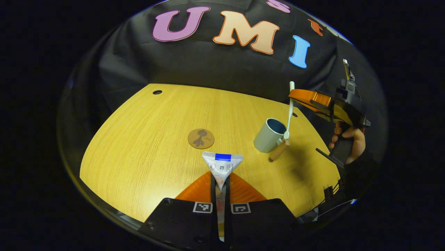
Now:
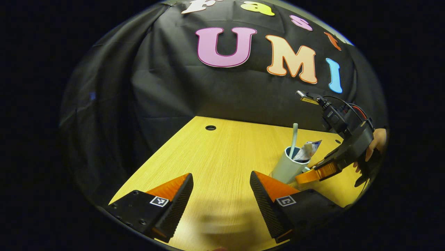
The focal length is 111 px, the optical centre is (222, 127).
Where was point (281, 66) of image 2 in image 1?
[229, 36]
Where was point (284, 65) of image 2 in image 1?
[233, 35]
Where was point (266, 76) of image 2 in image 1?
[213, 45]
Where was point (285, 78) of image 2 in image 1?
[235, 47]
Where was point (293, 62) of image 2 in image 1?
[245, 34]
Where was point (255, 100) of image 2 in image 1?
[199, 66]
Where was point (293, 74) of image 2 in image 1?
[243, 44]
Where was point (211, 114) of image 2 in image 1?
[164, 81]
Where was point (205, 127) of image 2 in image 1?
[153, 92]
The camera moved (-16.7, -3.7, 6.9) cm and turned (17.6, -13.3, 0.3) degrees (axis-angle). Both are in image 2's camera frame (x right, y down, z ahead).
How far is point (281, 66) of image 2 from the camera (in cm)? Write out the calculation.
Match in image 1: (229, 36)
Lens distortion: too large to triangulate
Depth by eye ≈ 44.5 cm
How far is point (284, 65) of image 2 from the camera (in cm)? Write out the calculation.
Match in image 1: (233, 35)
Lens distortion: too large to triangulate
Depth by eye ≈ 44.0 cm
